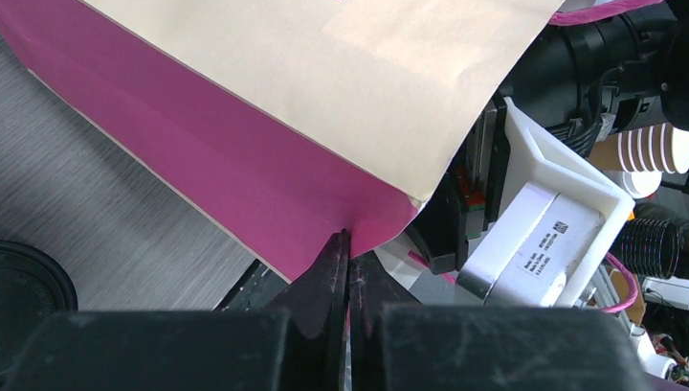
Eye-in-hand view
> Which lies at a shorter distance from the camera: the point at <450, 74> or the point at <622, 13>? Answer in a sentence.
Of the point at <450, 74> and the point at <622, 13>, the lower depth value goes to the point at <450, 74>.
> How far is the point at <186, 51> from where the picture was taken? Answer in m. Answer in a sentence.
The point at <186, 51> is at a depth of 0.124 metres.
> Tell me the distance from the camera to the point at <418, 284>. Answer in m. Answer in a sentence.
Along the camera's viewing axis, the point at <418, 284> is 0.492 metres out.
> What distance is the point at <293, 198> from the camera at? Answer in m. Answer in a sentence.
The z-distance from the camera to the point at <293, 198> is 0.132 metres.
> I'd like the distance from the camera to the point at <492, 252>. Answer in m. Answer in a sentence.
The camera is separated from the point at <492, 252> by 0.116 metres.
